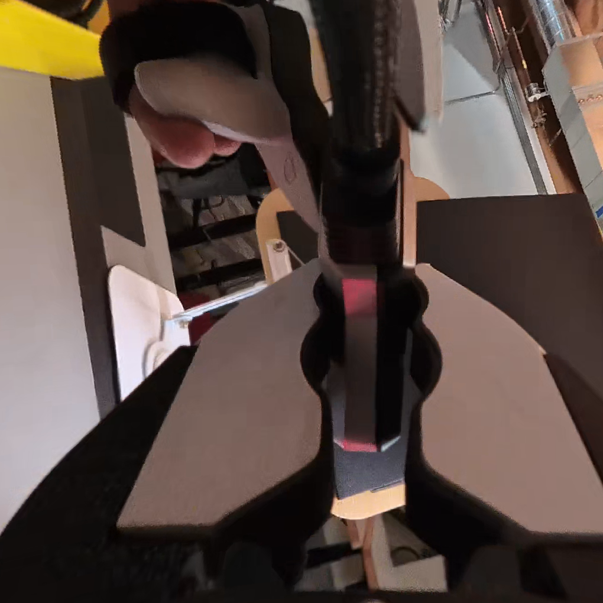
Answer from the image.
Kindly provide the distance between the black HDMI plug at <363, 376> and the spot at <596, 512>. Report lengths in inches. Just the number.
2.1

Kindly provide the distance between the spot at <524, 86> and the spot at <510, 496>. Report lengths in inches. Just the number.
189.5

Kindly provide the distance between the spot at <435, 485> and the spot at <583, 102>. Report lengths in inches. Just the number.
146.6

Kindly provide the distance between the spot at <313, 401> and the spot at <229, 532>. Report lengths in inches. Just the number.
1.0

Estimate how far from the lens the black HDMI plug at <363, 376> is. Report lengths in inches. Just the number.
4.1

